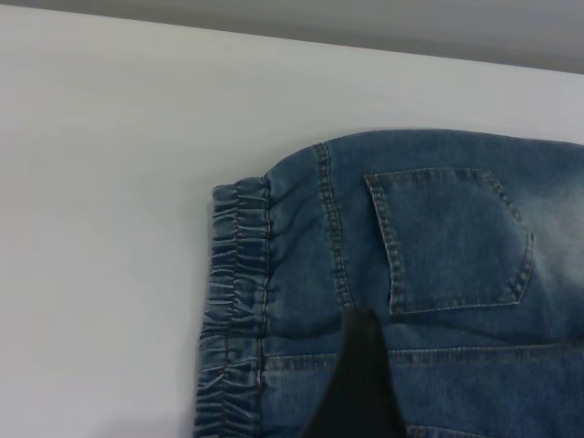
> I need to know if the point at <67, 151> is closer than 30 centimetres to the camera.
no
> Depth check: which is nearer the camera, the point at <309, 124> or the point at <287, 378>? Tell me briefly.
The nearer one is the point at <287, 378>.
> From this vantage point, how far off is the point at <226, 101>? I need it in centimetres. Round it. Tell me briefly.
Looks like 48 centimetres.
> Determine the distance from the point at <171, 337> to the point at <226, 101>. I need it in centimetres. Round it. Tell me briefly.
~21 centimetres
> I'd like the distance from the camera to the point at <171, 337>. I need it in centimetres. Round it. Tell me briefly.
Around 38 centimetres.
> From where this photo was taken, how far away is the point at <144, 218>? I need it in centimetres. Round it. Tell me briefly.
Its depth is about 42 centimetres.
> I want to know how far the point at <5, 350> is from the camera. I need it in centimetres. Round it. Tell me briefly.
Around 36 centimetres.
